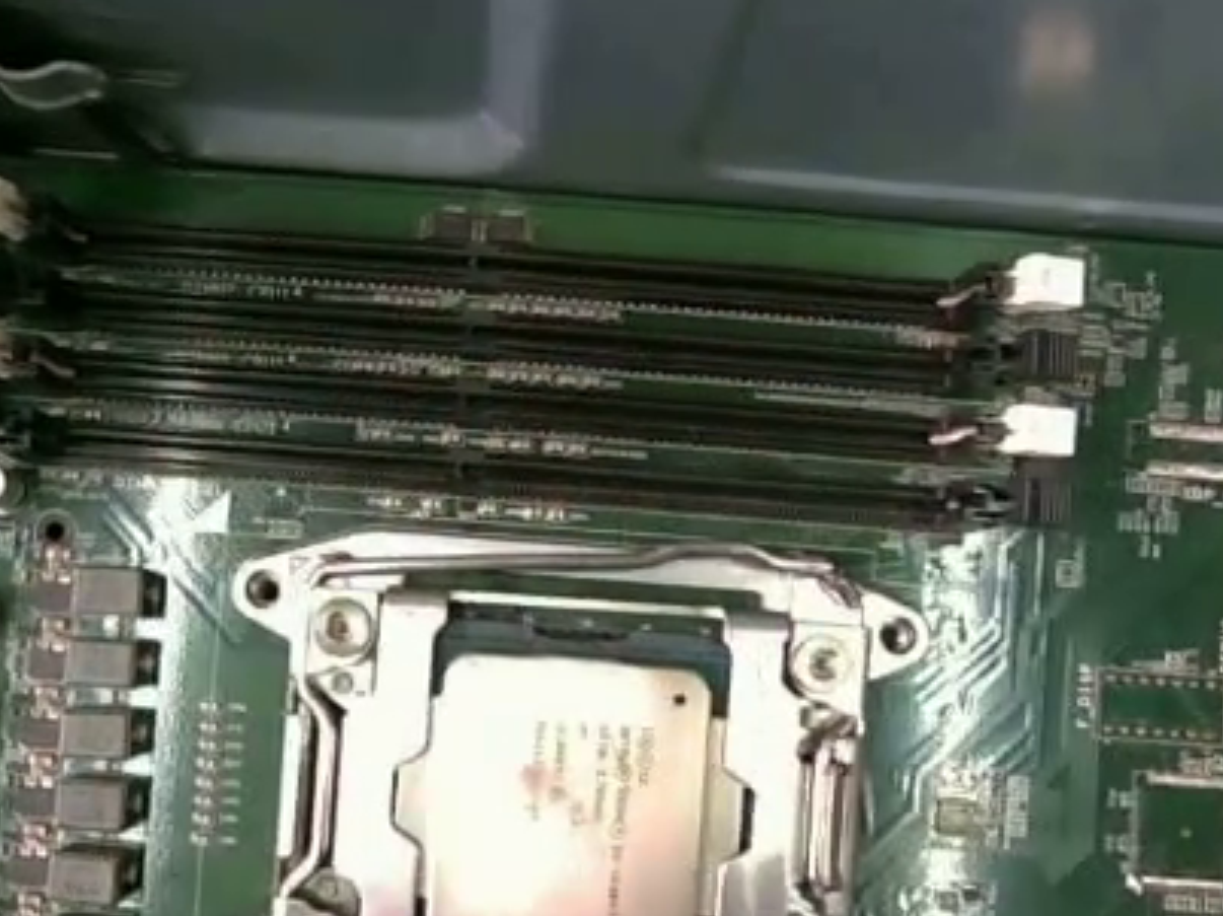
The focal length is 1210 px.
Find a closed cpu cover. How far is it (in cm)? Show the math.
Location: (369, 780)
Edge pixels: (285, 789), (857, 814)
Size in the image = sqrt((857 - 285)^2 + (814 - 789)^2) = 573 px
Real size ≈ 8.2 cm
Distance from the camera = focal length * real size / size in the image = 1210 * 8.2 / 573 = 17.3 cm
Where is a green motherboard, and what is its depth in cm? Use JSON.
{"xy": [1215, 722], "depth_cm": 17.9}
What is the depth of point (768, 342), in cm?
17.9
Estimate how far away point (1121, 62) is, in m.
0.135
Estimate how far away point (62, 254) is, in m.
0.176
